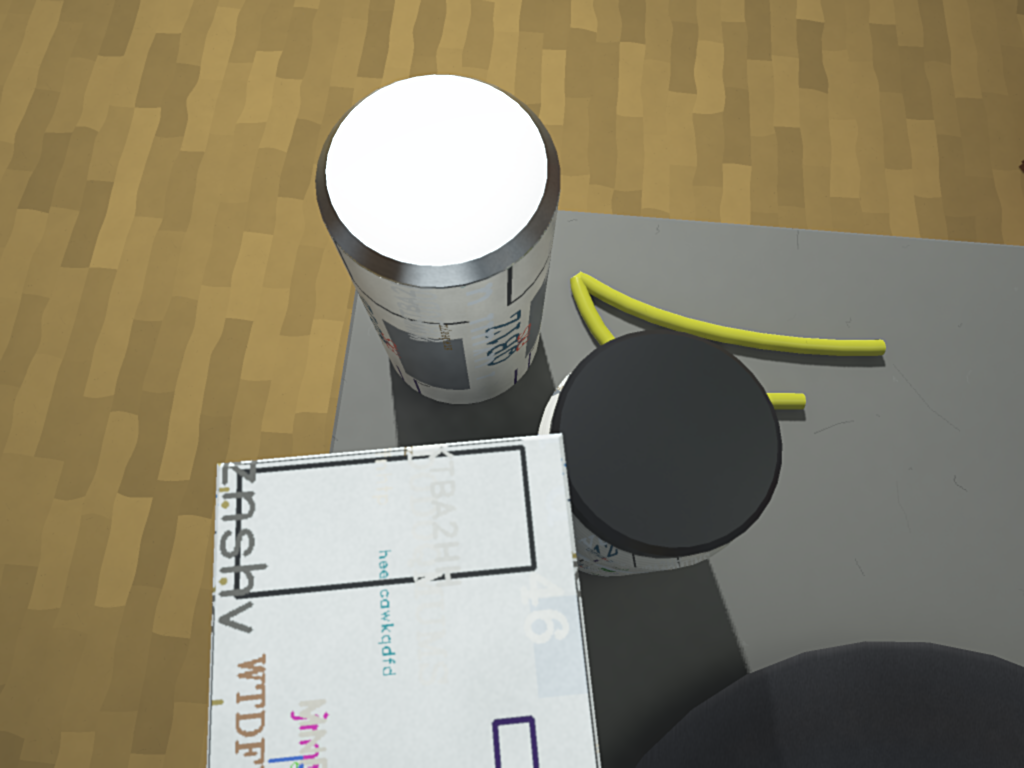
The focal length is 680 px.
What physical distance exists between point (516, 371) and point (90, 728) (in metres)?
1.045

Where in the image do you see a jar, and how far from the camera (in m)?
[663,451], 0.168 m

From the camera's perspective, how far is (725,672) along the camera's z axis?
257mm

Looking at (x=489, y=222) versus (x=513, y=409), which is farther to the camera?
(x=513, y=409)

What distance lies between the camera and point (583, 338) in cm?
29.5

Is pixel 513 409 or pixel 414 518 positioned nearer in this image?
pixel 414 518

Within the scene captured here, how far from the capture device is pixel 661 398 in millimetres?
172

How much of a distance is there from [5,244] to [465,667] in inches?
55.90

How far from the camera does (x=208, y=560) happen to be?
1033 mm

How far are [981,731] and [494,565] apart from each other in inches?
9.18

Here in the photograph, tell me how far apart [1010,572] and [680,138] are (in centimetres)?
113.9

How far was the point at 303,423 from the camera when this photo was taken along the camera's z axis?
1.098m

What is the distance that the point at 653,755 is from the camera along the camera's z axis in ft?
0.761

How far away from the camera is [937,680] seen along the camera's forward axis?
24.2cm

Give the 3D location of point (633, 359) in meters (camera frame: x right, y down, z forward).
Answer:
(0.031, -0.006, 0.175)

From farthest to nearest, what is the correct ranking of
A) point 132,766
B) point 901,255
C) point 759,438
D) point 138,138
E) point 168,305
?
1. point 138,138
2. point 168,305
3. point 132,766
4. point 901,255
5. point 759,438

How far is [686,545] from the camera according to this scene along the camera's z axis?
161 millimetres

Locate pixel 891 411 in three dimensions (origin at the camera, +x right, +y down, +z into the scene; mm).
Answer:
(161, 12, 288)
